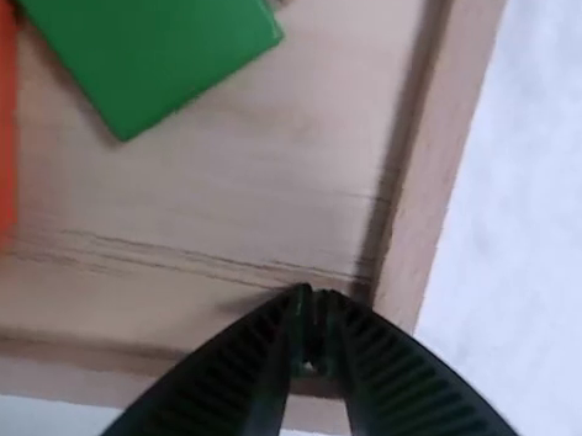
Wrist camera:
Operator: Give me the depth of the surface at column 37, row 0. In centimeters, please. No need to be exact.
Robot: 11 cm
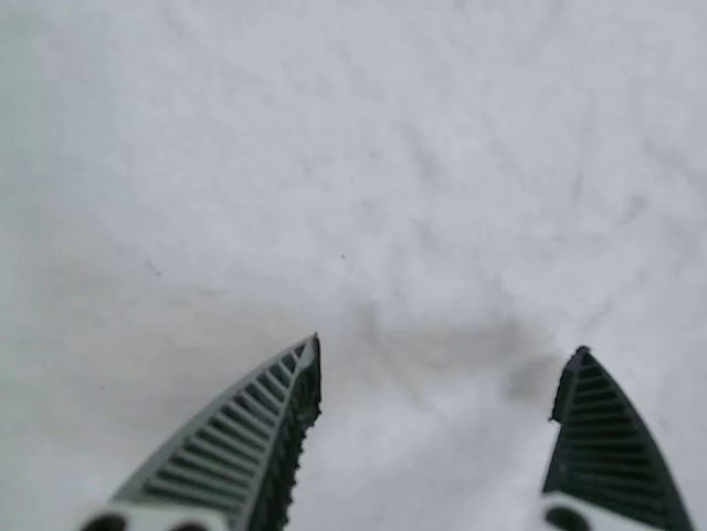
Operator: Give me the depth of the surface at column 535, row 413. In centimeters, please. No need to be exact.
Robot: 13 cm
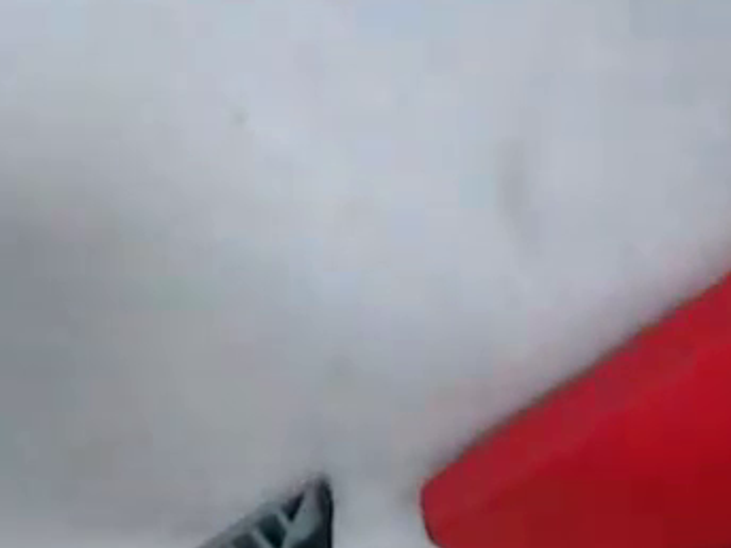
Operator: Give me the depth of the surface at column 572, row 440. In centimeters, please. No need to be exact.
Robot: 12 cm
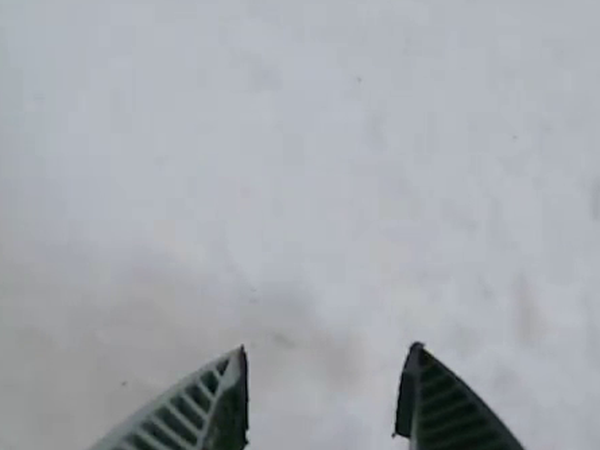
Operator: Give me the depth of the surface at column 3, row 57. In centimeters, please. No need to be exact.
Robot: 16 cm
